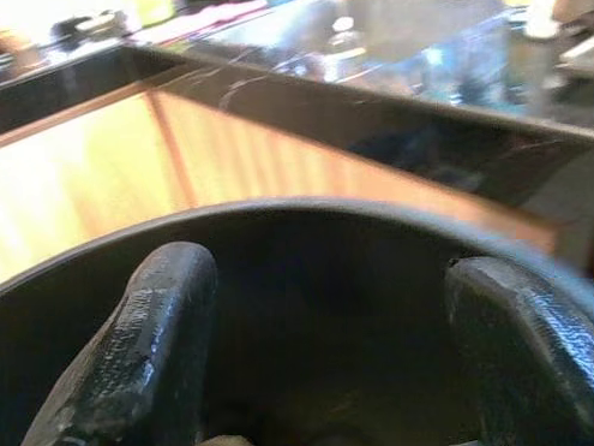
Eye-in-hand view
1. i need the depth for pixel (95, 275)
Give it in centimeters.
It's roughly 22.3 cm from the lens.
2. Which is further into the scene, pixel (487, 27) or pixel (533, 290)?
It would be pixel (487, 27).
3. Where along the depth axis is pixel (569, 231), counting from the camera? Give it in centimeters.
46.4 cm or so.
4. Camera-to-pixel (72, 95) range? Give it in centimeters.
That's 114.7 cm.
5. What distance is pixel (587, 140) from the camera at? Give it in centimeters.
It's about 40.4 cm away.
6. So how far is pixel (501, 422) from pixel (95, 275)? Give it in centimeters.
Roughly 19.0 cm in a straight line.
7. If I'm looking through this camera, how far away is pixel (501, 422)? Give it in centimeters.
I'd estimate 8.0 cm.
